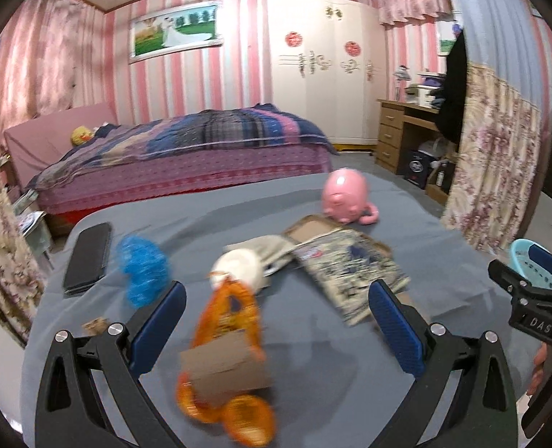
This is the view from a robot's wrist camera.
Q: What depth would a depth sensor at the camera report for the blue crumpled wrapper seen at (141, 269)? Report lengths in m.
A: roughly 0.21 m
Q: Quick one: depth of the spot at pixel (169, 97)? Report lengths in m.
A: roughly 2.41 m
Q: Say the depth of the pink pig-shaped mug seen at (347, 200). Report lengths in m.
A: roughly 0.32 m
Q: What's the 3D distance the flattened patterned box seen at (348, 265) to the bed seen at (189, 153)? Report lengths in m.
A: roughly 1.06 m
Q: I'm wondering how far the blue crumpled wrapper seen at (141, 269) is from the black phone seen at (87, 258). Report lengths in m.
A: roughly 0.16 m
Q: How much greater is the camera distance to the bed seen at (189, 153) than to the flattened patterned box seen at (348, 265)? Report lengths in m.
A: roughly 0.82 m
